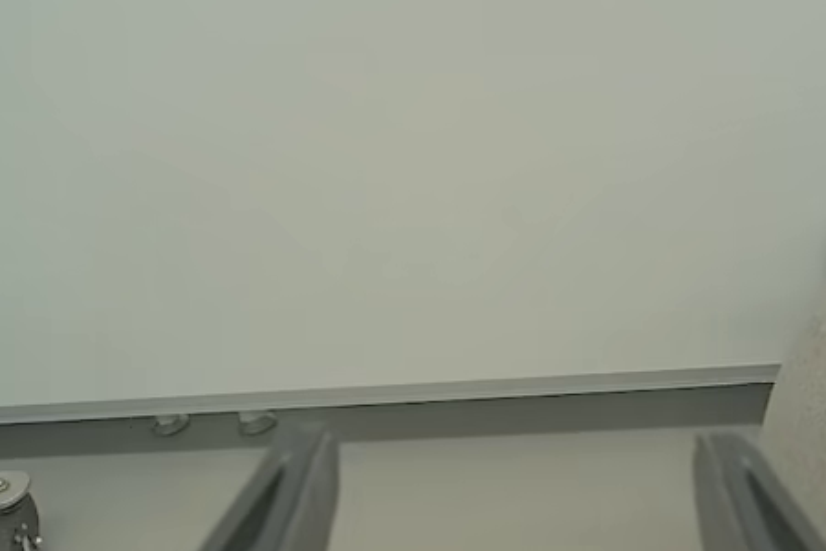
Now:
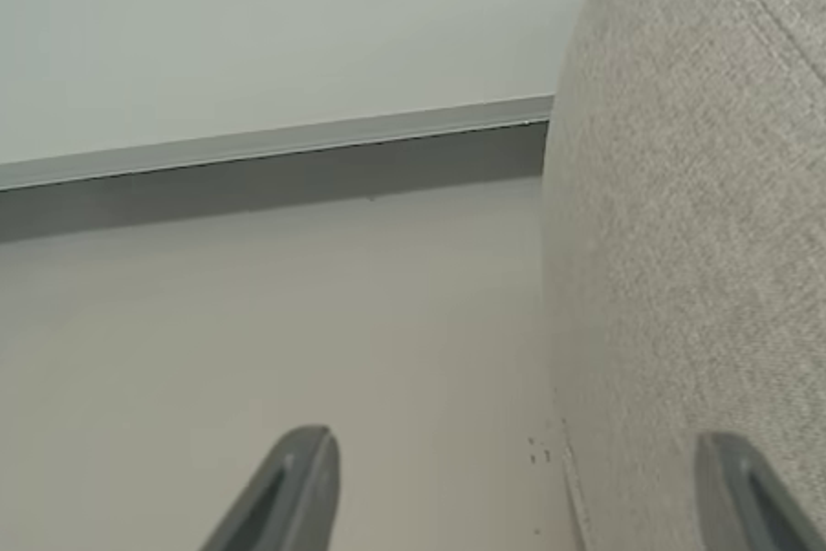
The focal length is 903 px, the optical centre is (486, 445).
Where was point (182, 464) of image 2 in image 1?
out of view
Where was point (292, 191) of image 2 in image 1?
[532, 420]
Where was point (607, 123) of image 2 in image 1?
[821, 413]
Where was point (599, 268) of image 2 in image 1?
[814, 501]
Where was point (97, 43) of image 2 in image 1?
[419, 312]
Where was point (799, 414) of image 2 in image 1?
out of view
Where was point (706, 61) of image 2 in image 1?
out of view
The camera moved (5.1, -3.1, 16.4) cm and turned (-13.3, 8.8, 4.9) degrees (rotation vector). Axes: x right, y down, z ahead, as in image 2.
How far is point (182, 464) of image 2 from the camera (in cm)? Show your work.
Match in image 1: out of view, so can't triangulate
Estimated depth ~ 55.5 cm
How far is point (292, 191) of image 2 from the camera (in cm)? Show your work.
Match in image 1: (532, 420)
Lens distortion: small
With the camera's turn undone = (532, 420) rotated by (13.3, -8.8, -4.9) degrees = (380, 206)
Disparity in x = 380 - 292 = 88 px
Pixels from centre = 380 - 486 = -106 px
Depth = (focal length * move right - pixels from centre * move ahead) / disparity = (903 * 5.1 - (-106) * 16.4) / 88 = (4605.3 - (-1738.4)) / 88 = 6343.7 / 88 = 72.1 cm
